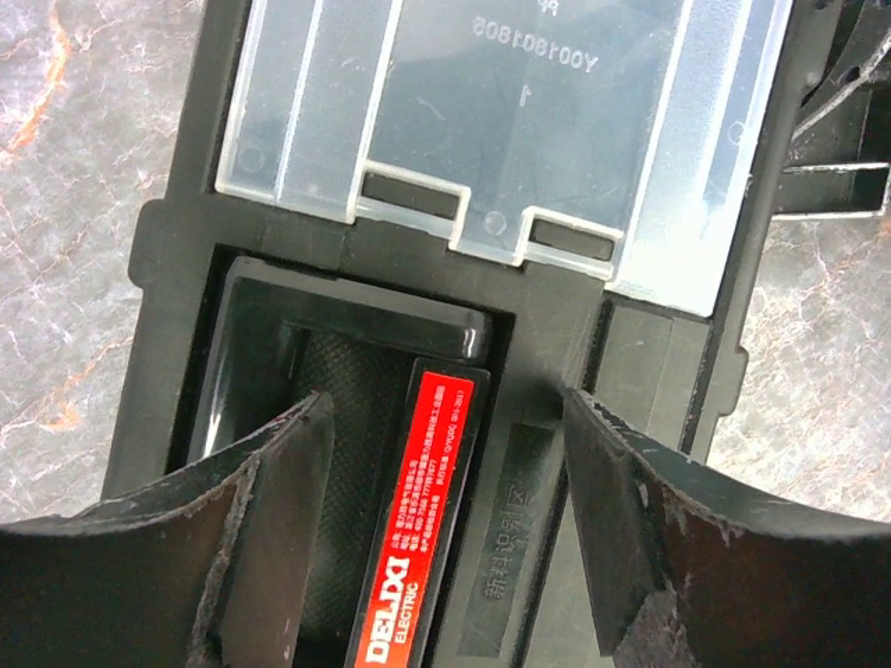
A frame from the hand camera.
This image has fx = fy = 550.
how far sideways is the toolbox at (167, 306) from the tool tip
Left 7.0 cm
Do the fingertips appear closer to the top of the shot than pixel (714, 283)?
No
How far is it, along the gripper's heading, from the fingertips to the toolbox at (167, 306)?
1.3 cm
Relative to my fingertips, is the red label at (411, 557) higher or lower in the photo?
Lower
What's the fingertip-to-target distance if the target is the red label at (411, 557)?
4.3 cm
